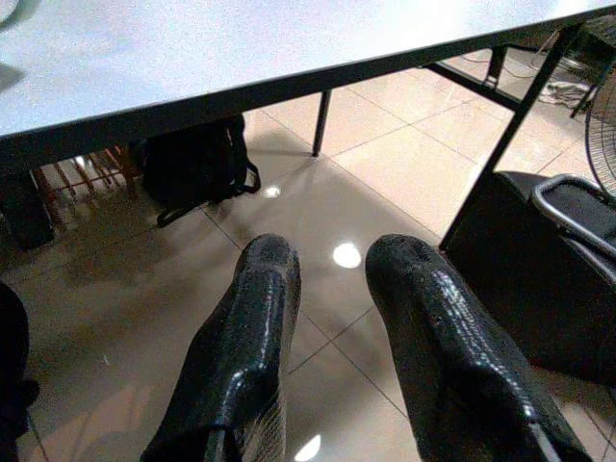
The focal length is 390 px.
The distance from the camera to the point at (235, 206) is 47.4 in.
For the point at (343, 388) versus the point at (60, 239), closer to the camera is the point at (343, 388).
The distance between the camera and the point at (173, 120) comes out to 7.8 in.
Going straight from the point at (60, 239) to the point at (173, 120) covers 40.1 in.
